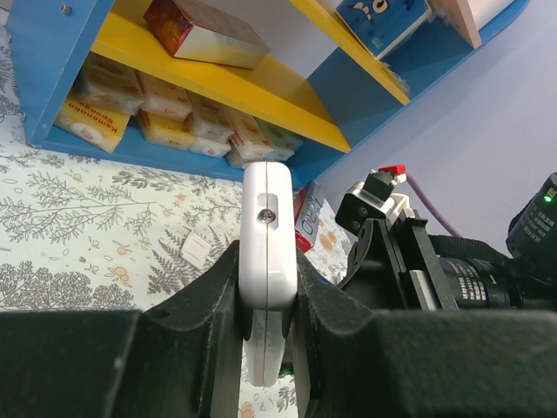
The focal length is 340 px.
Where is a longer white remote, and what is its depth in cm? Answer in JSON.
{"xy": [267, 274], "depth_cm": 9.7}
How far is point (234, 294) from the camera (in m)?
0.10
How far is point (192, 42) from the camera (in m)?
0.36
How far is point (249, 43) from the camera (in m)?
0.45
